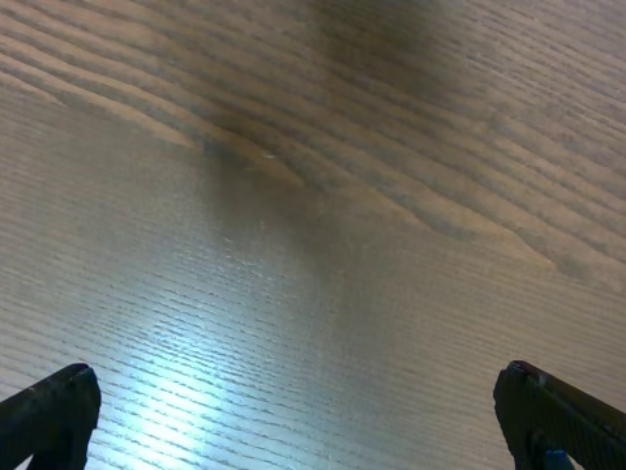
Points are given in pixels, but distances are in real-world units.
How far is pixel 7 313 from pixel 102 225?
68mm

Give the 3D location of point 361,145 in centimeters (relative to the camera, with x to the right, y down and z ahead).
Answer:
(2.8, -5.1, 24.3)

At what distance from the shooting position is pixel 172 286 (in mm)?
230

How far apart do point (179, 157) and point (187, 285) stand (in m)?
0.070

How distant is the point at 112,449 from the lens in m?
0.226

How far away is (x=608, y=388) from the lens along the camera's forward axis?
26.5 centimetres

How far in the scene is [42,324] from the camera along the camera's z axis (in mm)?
221

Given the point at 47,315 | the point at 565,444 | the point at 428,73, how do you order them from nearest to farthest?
the point at 565,444 → the point at 47,315 → the point at 428,73

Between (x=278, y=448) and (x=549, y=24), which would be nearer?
(x=278, y=448)

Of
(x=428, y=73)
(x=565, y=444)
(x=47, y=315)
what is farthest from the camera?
(x=428, y=73)

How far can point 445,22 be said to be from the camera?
25.0cm

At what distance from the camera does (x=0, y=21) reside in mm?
217

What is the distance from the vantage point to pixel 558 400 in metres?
0.077

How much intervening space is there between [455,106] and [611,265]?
138 millimetres

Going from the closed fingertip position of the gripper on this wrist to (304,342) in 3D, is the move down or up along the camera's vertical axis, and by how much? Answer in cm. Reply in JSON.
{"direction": "down", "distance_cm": 2.7}

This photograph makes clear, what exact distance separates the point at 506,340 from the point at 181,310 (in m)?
0.191

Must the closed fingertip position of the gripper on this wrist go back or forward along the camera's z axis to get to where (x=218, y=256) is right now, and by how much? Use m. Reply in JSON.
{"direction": "forward", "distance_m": 0.138}

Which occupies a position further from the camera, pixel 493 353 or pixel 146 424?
pixel 493 353

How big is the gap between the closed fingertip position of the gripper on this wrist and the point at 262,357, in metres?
0.148

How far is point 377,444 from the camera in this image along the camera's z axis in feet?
0.807

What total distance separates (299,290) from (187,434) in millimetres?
101

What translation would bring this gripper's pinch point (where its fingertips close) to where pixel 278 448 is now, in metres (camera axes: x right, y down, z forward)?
(-0.016, 0.087, 0.143)

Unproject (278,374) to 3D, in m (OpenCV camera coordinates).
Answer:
(-0.020, 0.078, 0.238)

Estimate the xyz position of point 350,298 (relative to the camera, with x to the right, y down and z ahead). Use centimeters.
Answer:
(2.1, 3.6, 24.3)

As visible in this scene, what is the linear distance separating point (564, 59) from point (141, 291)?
28.3 centimetres

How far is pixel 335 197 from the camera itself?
241 mm
